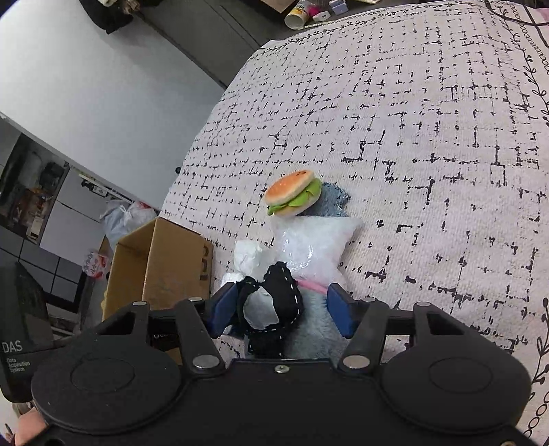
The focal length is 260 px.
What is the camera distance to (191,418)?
37 millimetres

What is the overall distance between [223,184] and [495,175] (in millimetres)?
365

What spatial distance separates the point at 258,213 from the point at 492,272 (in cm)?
25.6

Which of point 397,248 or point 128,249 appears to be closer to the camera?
point 397,248

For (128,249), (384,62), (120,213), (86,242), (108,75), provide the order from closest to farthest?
(384,62) < (128,249) < (108,75) < (120,213) < (86,242)

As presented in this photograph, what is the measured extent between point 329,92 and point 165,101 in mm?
1335

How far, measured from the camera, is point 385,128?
24.2 cm

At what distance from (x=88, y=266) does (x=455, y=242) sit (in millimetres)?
2590

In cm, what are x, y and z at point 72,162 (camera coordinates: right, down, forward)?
(-110.7, -33.9, 98.8)

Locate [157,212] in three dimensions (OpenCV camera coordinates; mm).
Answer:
(-751, -80, 1422)

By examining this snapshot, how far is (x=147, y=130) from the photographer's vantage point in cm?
123.8

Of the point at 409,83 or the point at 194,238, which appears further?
the point at 194,238

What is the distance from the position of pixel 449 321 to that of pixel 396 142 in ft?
0.659

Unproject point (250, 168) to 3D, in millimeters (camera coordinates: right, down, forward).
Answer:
(-44, -81, 356)

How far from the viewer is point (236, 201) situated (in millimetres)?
350

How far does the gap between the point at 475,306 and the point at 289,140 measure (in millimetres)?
289

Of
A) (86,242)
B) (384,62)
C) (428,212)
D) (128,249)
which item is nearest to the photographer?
(428,212)

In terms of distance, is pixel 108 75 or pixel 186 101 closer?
pixel 108 75

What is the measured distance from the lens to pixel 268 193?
0.236m

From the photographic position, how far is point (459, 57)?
20.2 centimetres

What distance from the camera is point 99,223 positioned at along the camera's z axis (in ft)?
6.734

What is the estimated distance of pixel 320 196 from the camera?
0.242m

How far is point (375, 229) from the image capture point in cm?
20.7
